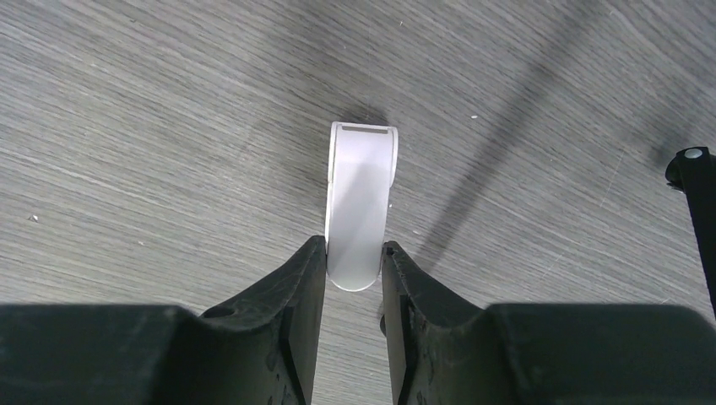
Q1. How much more distant than the surface at (46, 375) is the surface at (614, 74), in centimetres?
A1. It's 13.8 cm farther away.

Q2. Checking: how far is the surface at (496, 181) from my camera right now, in centimetres?
A2. Roughly 18.5 cm.

Q3. The surface at (336, 192) is how far from the camera, in centimetres?
A3. Estimated at 14.2 cm.

Q4. How far are the surface at (383, 91) and the surface at (336, 192) from each other, in centimetres?
A4. My estimate is 5.1 cm.

Q5. Work out how far the surface at (499, 78) is from the camera's viewpoint. I need it in centimetres.
A5. The surface at (499, 78) sits about 16.3 cm away.

Q6. depth from camera for the surface at (383, 91)
I need it in centimetres.
A6. 15.9 cm.

Q7. what depth is the surface at (85, 141) at
I need it in centimetres.
A7. That's 15.2 cm.

